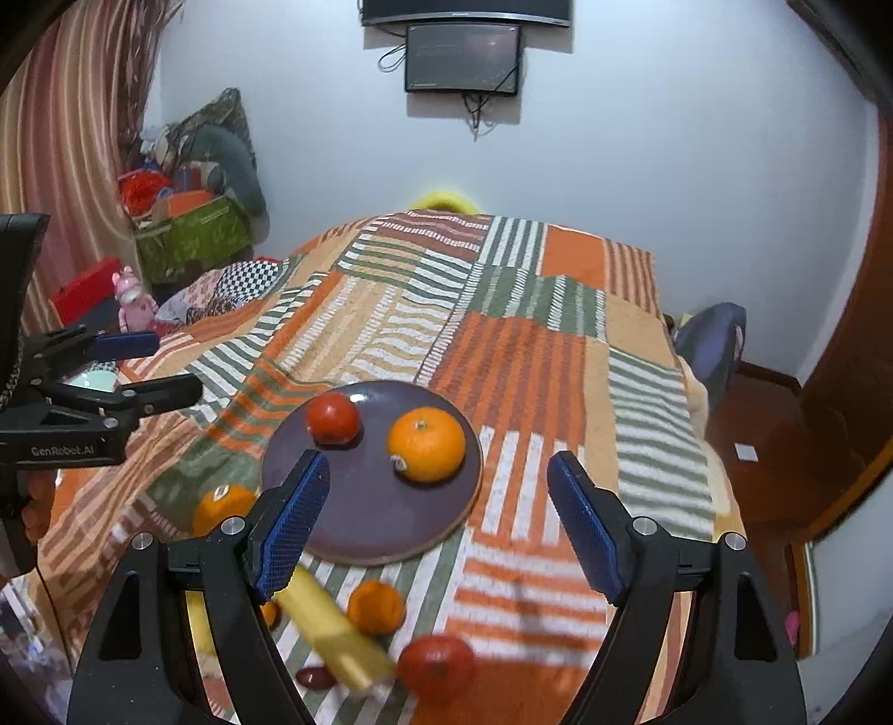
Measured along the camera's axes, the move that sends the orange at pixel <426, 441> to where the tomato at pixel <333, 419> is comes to 8.2 cm to the left, 1.2 cm up and 2.8 cm forward.
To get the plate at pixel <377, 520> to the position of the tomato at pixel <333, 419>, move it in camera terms 4.3 cm to the left, 7.5 cm up and 3.9 cm forward.
